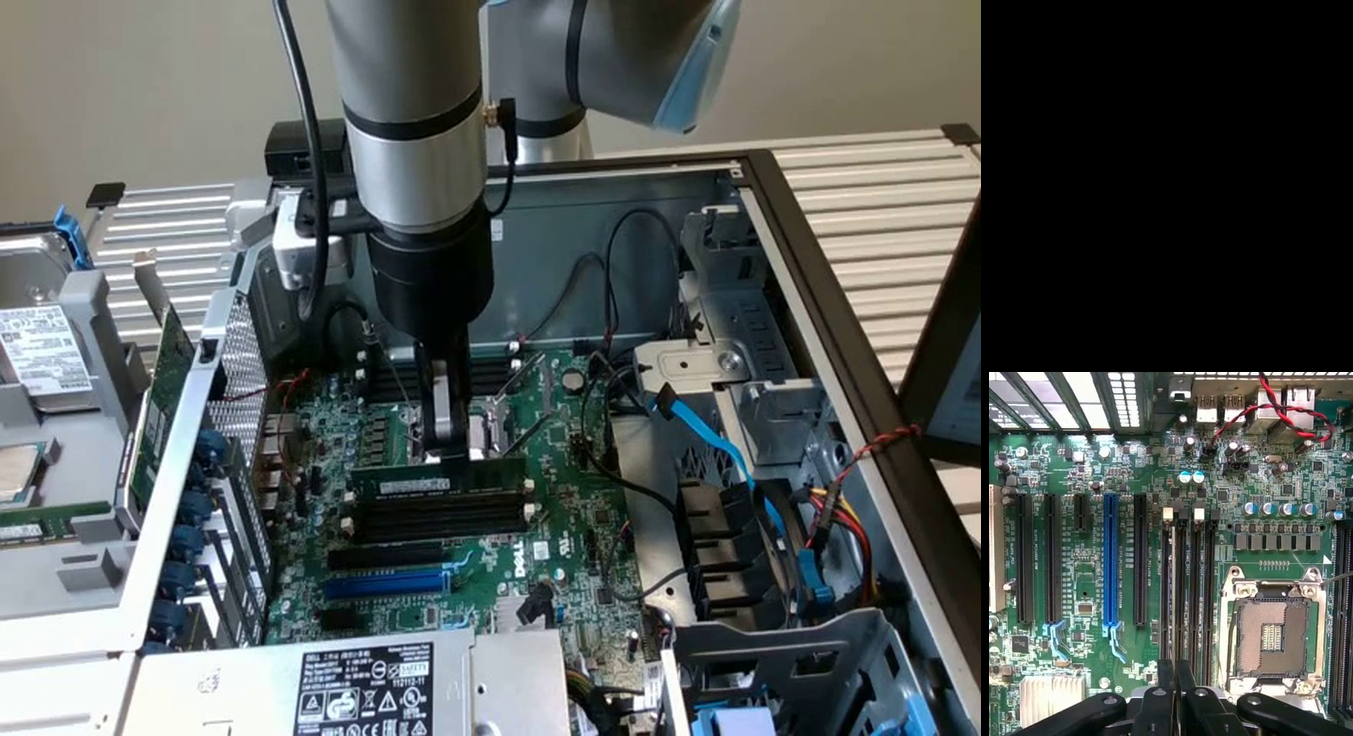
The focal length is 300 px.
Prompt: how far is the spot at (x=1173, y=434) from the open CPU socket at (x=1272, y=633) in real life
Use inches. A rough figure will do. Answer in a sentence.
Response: As the crow flies, the open CPU socket at (x=1272, y=633) to the spot at (x=1173, y=434) is 6 inches.

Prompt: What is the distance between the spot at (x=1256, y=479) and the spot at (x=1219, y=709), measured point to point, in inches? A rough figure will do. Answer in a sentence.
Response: The spot at (x=1219, y=709) lies at a distance from the spot at (x=1256, y=479) of about 7 inches.

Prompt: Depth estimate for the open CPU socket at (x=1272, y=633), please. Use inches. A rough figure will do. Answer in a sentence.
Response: The picture puts the open CPU socket at (x=1272, y=633) at a depth of 9 inches.

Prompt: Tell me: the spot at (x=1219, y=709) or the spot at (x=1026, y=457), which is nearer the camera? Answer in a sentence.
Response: From the camera's viewpoint, the closer of the spot at (x=1219, y=709) and the spot at (x=1026, y=457) is the spot at (x=1219, y=709).

